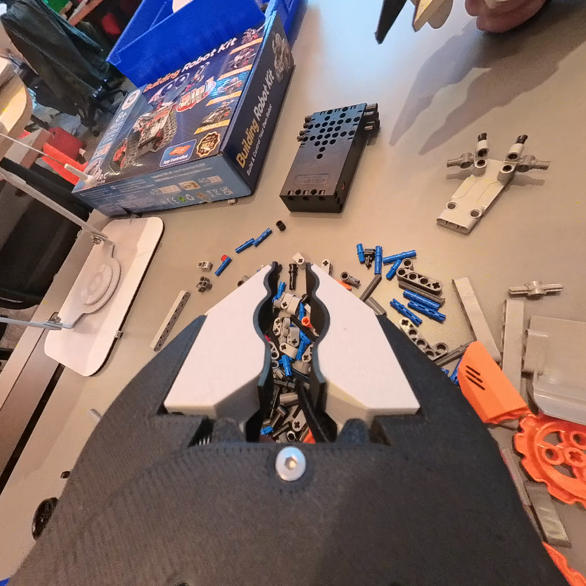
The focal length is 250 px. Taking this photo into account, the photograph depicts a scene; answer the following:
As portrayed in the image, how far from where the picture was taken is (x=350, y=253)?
0.687 feet

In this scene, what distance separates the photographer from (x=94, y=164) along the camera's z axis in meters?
0.384

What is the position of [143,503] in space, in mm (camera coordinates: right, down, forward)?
(-27, 38, 44)

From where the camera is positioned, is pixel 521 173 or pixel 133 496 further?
pixel 521 173

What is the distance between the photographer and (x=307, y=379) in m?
0.180

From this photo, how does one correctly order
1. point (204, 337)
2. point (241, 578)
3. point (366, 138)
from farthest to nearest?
point (366, 138), point (204, 337), point (241, 578)

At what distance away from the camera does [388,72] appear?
0.265 metres

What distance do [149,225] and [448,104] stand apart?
38.1 centimetres

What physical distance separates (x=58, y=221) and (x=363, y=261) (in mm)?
1364

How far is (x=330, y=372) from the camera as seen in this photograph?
0.072 m

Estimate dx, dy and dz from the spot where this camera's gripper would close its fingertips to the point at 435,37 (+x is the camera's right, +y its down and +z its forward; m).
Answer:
(0.146, -0.248, 0.102)

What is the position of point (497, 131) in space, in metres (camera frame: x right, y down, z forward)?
(0.160, -0.126, 0.192)

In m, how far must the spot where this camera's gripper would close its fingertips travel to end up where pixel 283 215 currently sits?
0.126

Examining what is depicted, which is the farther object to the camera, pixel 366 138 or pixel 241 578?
pixel 366 138

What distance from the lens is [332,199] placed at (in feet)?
0.698

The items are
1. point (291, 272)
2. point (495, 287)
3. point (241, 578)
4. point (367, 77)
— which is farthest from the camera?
point (367, 77)

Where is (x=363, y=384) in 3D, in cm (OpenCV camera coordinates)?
(2.0, 2.6, 6.9)

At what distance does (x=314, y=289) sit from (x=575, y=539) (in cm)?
16.3

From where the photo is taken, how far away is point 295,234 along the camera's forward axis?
242 mm

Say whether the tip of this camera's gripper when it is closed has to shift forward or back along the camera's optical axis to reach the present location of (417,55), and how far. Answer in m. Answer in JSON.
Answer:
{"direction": "forward", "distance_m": 0.104}

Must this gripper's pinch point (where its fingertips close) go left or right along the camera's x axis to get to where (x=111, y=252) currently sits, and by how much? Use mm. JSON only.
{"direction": "left", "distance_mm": 274}

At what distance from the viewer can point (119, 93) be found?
3.144 meters

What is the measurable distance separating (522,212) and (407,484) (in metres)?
0.200

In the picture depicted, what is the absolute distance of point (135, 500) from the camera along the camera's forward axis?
0.146ft

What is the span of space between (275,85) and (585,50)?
0.924ft

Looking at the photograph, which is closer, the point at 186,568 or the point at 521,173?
the point at 186,568

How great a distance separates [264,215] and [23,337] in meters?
0.474
